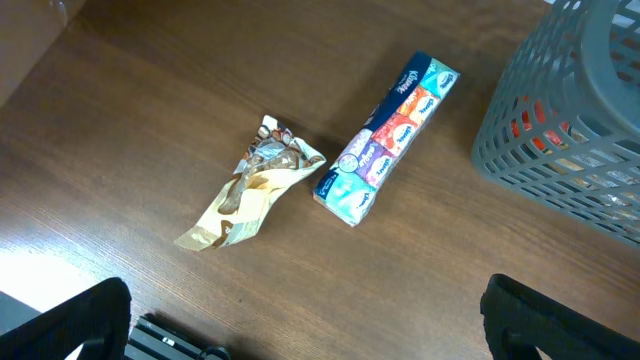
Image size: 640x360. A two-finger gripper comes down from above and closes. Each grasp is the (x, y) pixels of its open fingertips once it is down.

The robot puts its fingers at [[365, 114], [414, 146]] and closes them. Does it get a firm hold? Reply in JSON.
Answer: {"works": true}

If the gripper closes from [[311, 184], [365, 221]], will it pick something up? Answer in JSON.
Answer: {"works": false, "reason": "off_balance"}

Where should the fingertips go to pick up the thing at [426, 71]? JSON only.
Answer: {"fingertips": [[359, 119], [411, 154]]}

